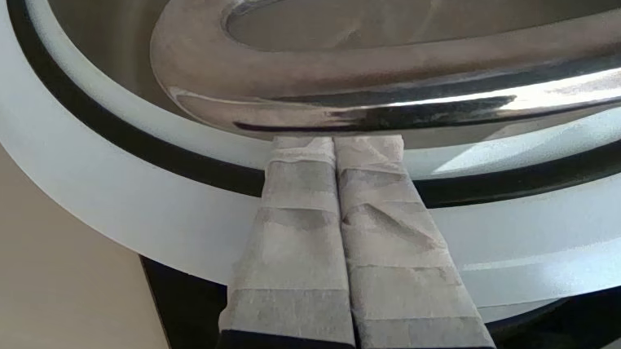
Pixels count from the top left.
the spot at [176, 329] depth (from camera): 0.262 meters
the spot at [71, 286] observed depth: 0.280 meters
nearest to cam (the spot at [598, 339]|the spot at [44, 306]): The spot at [598, 339]
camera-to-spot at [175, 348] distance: 0.259 meters
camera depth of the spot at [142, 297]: 0.272 meters
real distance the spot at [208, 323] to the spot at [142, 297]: 0.039 meters
